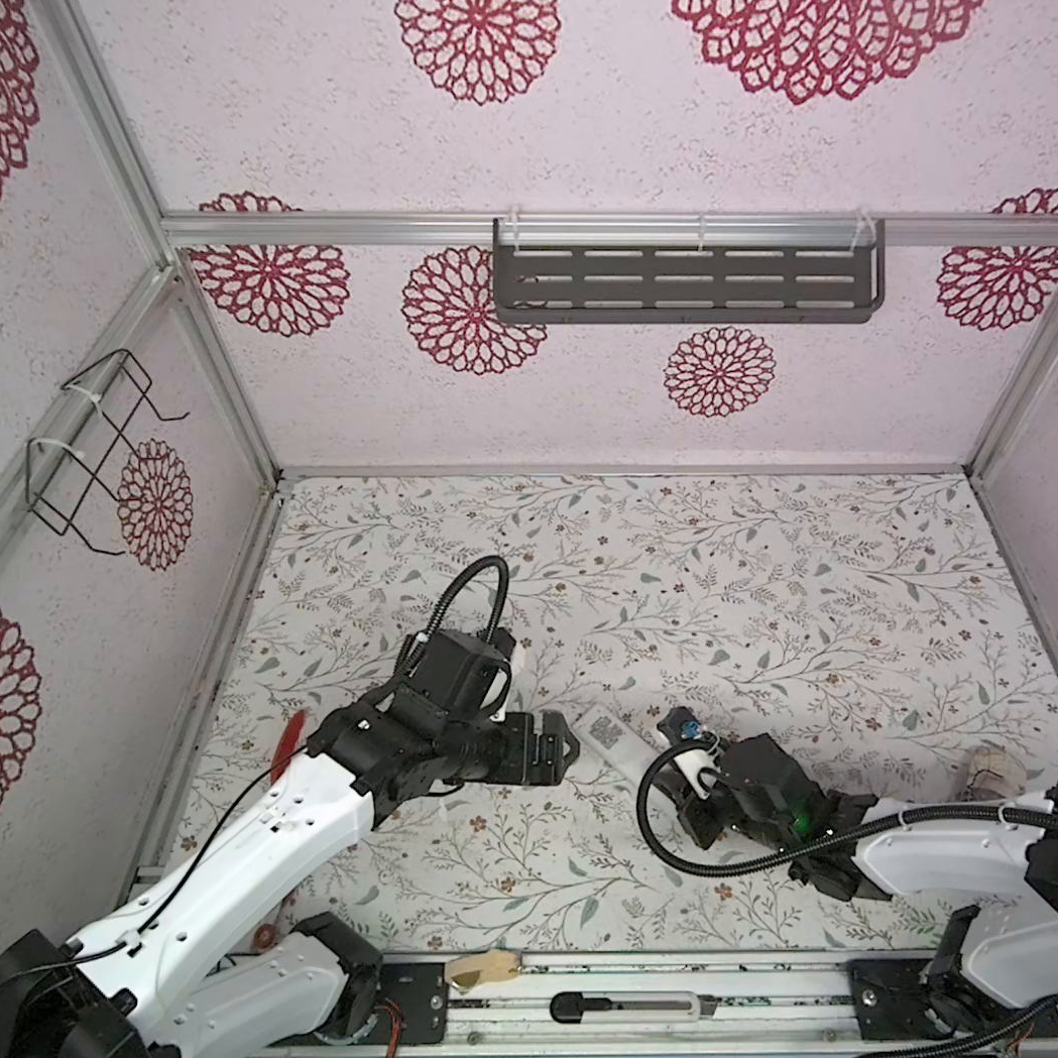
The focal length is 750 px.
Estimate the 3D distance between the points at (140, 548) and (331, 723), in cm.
54.1
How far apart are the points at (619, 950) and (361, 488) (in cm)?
78.0
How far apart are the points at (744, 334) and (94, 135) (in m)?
0.835
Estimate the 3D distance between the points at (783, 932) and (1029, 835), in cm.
39.1
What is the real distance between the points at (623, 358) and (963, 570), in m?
0.594
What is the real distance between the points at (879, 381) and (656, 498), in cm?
38.8
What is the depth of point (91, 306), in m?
0.843
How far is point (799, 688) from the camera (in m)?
0.989
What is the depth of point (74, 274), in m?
0.814
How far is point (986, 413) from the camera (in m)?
1.200
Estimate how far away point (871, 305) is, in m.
0.938
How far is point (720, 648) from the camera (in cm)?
103.0
